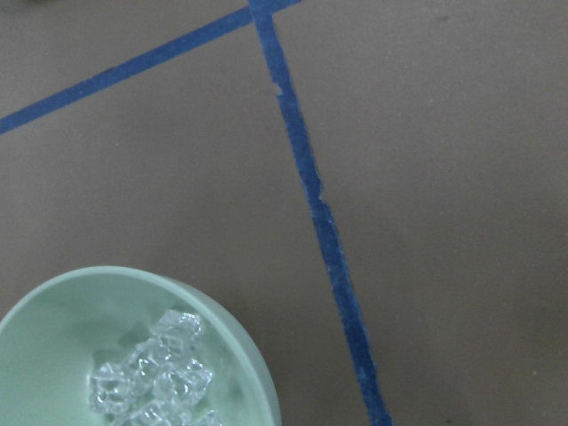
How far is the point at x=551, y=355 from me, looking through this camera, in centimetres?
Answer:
16.7 cm
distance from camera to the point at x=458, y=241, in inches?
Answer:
7.1 in
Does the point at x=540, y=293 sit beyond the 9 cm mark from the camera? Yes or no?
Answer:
yes
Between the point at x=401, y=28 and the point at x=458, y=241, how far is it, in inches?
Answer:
4.0 in
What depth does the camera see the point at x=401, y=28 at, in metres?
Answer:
0.193 m
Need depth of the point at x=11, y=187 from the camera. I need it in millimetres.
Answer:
245 mm
